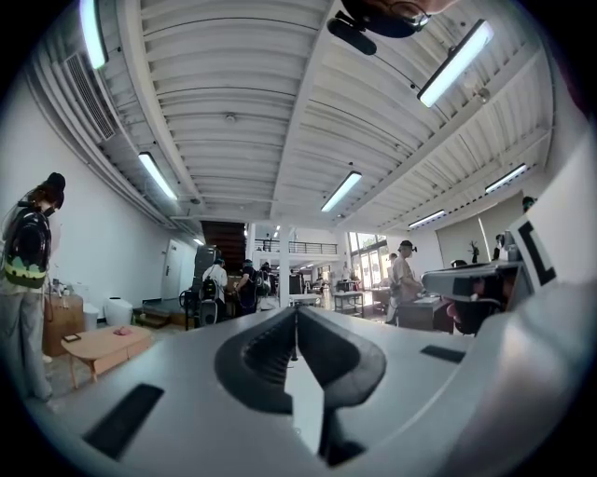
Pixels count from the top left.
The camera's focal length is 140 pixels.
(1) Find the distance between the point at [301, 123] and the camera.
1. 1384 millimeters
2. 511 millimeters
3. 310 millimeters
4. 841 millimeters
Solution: 1. 1384 millimeters
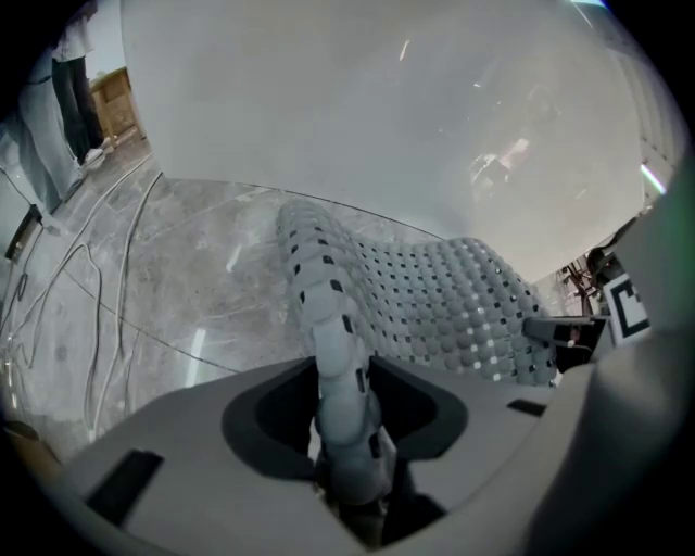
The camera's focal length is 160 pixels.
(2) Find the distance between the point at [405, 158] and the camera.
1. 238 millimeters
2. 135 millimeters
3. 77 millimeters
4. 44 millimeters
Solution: 1. 238 millimeters
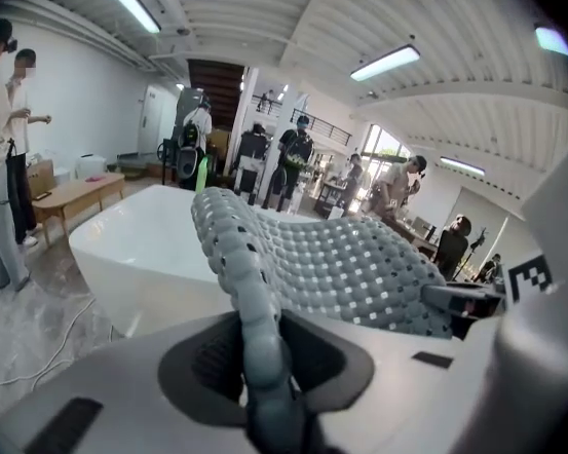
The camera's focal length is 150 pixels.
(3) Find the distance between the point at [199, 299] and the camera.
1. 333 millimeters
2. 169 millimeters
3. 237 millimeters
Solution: 1. 333 millimeters
